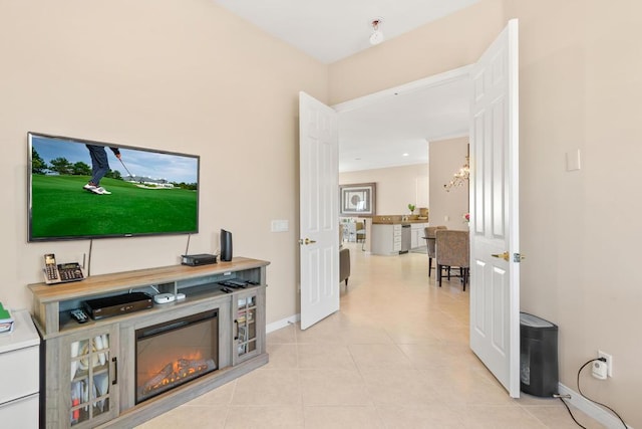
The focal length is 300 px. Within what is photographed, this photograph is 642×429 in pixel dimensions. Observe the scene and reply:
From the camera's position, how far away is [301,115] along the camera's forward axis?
3.02m

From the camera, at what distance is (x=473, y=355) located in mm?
2570

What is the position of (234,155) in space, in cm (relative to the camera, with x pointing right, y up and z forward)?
(-80, 54, 277)

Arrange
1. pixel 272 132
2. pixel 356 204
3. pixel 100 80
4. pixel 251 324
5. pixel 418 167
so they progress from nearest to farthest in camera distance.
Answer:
pixel 100 80
pixel 251 324
pixel 272 132
pixel 418 167
pixel 356 204

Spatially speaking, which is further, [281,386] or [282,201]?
[282,201]

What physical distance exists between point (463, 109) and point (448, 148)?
180cm

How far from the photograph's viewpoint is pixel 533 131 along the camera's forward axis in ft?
7.15

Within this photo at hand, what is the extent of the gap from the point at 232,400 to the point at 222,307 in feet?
1.94

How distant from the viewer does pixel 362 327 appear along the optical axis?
3205 mm

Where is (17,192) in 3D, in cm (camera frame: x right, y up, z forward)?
(-170, 12, 169)

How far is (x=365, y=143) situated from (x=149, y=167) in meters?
5.61

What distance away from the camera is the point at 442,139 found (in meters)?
6.64

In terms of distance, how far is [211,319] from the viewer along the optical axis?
2137 millimetres

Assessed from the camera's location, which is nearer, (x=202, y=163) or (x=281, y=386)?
(x=281, y=386)

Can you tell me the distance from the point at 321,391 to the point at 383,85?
2.93 meters

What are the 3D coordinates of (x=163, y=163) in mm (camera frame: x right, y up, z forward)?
(-1177, 381, 2248)

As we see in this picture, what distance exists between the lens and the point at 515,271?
192 centimetres

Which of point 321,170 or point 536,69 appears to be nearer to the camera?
point 536,69

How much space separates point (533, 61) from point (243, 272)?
277cm

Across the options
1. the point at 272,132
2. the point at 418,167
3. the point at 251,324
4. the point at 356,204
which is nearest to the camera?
the point at 251,324

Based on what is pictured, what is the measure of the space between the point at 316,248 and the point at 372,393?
1.52 metres

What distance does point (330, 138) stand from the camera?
351cm

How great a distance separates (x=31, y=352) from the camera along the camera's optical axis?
1366 mm
